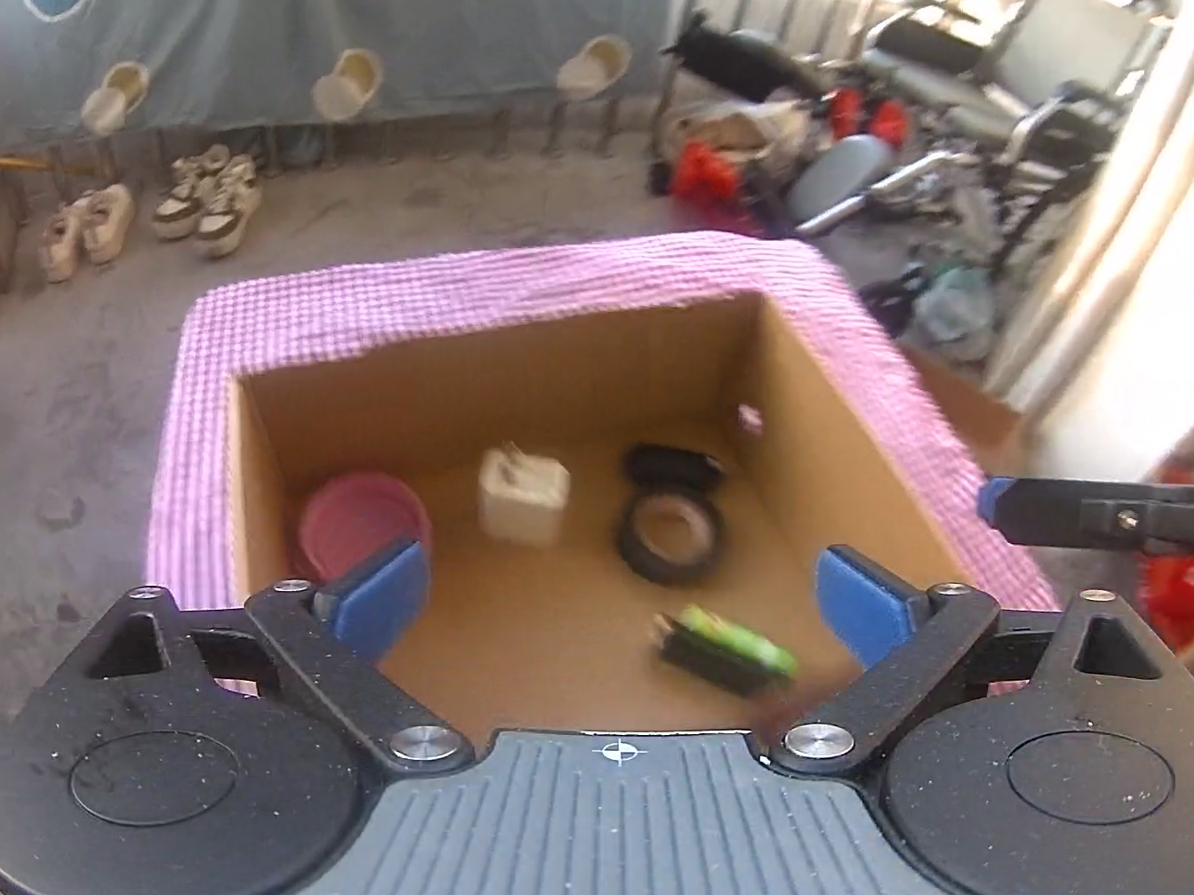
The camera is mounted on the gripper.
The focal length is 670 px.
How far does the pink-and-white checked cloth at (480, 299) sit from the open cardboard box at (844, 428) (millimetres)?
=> 293mm
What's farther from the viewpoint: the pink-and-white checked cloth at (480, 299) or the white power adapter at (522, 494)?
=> the pink-and-white checked cloth
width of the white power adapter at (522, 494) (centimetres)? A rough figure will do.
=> 5cm
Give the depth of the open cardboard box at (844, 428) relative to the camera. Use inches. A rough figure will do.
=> 14in
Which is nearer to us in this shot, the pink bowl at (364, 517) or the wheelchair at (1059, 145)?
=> the pink bowl
